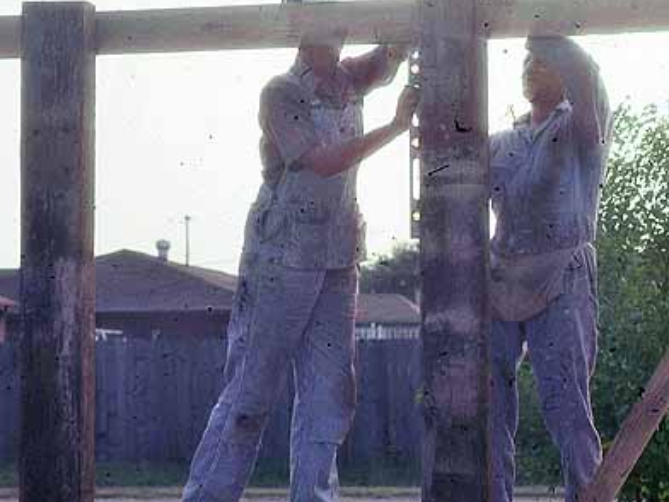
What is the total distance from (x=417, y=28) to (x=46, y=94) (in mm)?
1044

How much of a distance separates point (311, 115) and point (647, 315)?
4.29 meters

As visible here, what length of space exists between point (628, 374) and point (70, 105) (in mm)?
5535

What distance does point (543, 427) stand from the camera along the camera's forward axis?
30.9 ft

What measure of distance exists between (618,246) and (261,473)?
537 inches

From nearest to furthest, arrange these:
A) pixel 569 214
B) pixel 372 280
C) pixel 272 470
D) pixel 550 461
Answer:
pixel 569 214 < pixel 550 461 < pixel 272 470 < pixel 372 280

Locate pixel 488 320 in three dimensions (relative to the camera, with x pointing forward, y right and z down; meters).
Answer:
(4.16, 0.41, 0.18)

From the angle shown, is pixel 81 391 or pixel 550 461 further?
pixel 550 461

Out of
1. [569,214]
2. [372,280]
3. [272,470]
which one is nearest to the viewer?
[569,214]

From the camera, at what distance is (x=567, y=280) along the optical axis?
5.43 meters

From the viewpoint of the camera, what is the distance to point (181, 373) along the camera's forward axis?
81.5ft

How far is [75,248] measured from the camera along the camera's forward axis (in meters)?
4.33

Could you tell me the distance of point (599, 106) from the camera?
530 cm

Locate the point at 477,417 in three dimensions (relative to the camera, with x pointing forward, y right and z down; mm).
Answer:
(4114, 373, 436)

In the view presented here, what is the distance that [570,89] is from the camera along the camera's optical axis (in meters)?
5.23

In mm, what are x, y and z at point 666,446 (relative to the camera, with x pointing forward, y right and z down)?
(8898, 1875, 1105)

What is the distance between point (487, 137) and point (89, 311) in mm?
1190

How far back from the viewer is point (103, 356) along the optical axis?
2495cm

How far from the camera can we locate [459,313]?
4.14m

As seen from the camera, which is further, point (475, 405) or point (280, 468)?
point (280, 468)

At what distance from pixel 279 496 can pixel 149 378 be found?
6.50 metres

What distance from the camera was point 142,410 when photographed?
24.9 metres

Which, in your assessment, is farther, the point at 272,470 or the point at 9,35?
the point at 272,470
